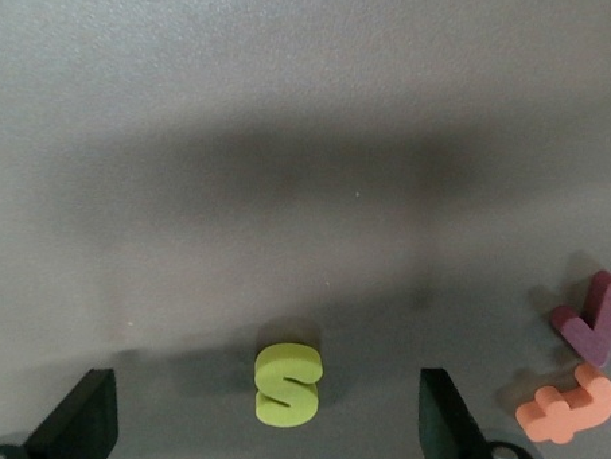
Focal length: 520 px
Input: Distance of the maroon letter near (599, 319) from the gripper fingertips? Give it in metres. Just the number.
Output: 0.105
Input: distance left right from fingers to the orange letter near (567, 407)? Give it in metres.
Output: right by 0.096
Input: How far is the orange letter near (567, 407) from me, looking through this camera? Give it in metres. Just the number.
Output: 0.167
